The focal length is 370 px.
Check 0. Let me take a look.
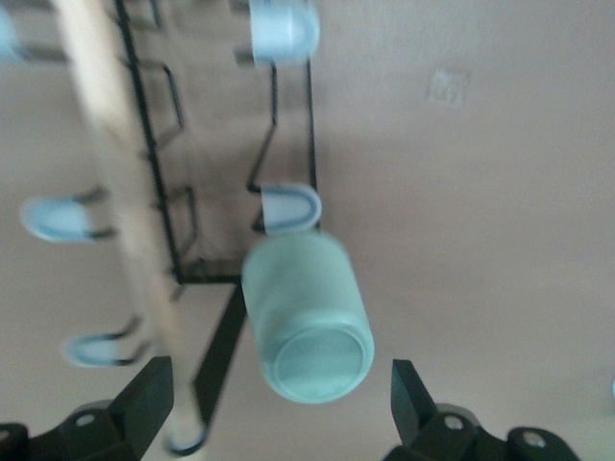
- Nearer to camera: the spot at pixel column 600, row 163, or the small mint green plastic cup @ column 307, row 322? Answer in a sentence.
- The spot at pixel column 600, row 163 and the small mint green plastic cup @ column 307, row 322 differ in depth, and the closer of them is the small mint green plastic cup @ column 307, row 322.
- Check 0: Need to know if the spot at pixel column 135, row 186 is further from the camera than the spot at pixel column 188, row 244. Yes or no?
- No.
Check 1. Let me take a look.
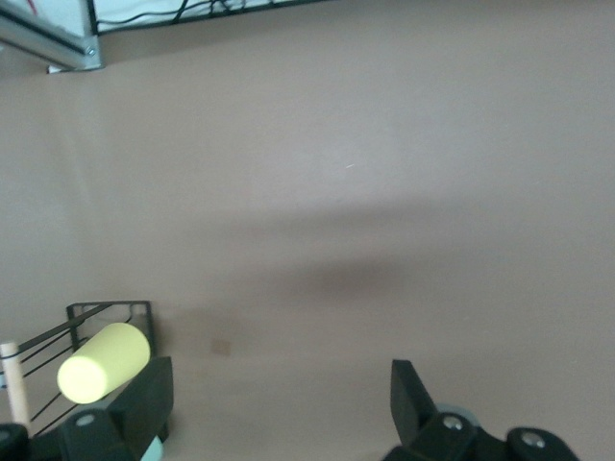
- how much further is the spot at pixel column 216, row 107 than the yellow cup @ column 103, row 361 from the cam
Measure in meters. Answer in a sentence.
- The depth of the spot at pixel column 216, row 107 minus the depth of the yellow cup @ column 103, row 361 comes out to 0.072 m.
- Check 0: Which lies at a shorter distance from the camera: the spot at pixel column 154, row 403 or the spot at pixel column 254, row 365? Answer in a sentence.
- Of the spot at pixel column 254, row 365 and the spot at pixel column 154, row 403, the one nearer the lens is the spot at pixel column 154, row 403.
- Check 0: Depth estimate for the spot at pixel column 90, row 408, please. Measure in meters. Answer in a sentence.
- From where the picture was taken, the spot at pixel column 90, row 408 is about 0.111 m away.
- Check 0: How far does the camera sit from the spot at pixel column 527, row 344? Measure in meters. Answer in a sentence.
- Seen from the camera, the spot at pixel column 527, row 344 lies at a depth of 0.356 m.
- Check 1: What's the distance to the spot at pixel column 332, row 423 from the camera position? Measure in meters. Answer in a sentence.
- The spot at pixel column 332, row 423 lies at roughly 0.548 m from the camera.
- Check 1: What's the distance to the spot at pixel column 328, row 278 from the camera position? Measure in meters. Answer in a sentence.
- The spot at pixel column 328, row 278 has a depth from the camera of 0.519 m.
